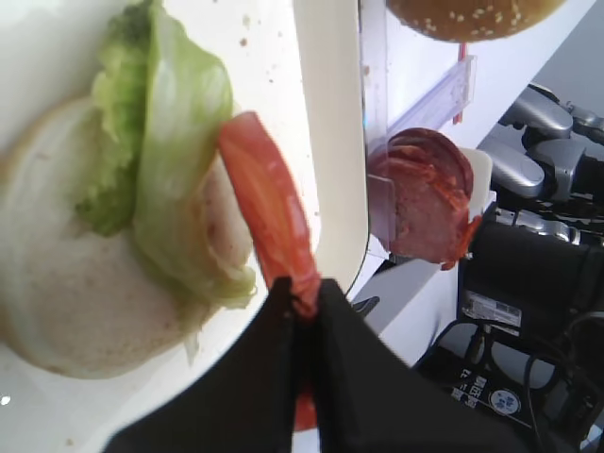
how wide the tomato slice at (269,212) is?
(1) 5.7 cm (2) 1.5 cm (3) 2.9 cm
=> (2)
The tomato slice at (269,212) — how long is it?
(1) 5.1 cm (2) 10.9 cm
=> (1)
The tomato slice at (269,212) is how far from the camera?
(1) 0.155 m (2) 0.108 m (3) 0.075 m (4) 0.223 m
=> (2)
